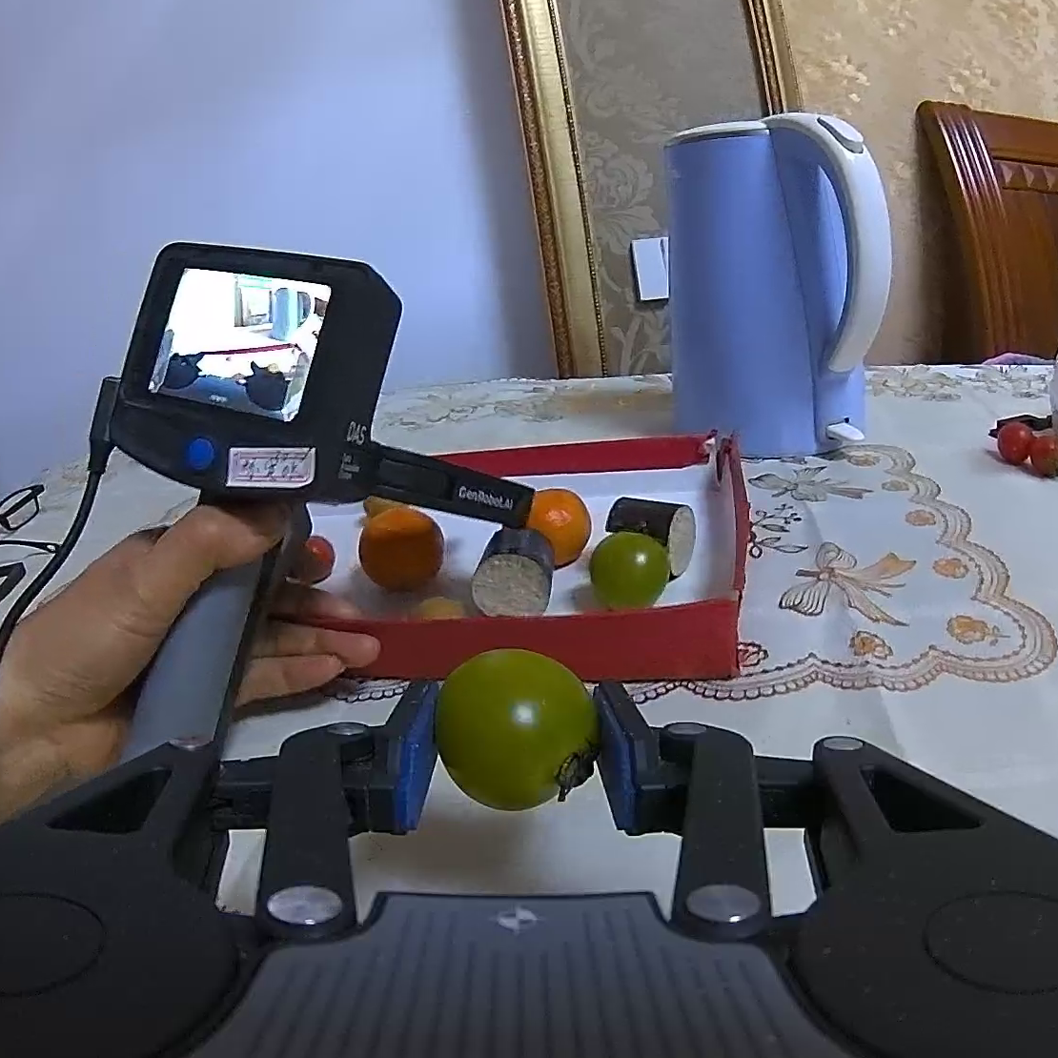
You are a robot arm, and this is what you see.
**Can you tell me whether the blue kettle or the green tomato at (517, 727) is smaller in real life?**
the green tomato

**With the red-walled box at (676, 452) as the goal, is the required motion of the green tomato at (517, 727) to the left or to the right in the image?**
right

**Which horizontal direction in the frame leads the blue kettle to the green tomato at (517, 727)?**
left

